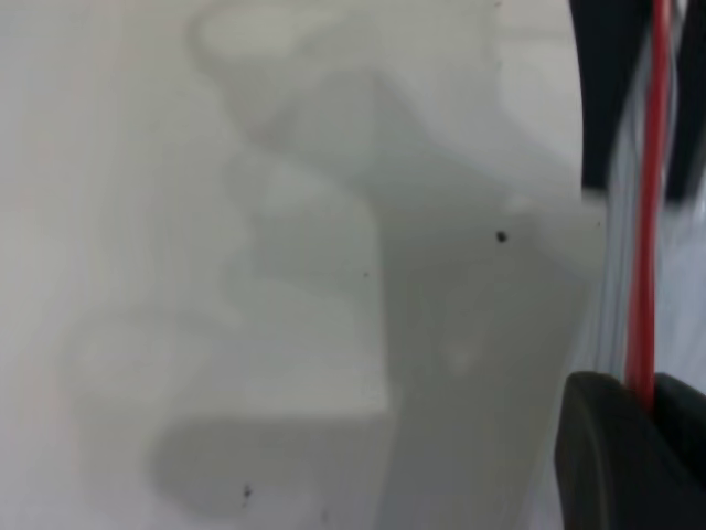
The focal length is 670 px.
The depth of the table located at column 222, row 221 is 264 mm.
The depth of the spot at column 519, row 228 is 282 mm.
The depth of the spot at column 525, row 98 is 296 mm.
The depth of the spot at column 28, row 300 is 249 mm.
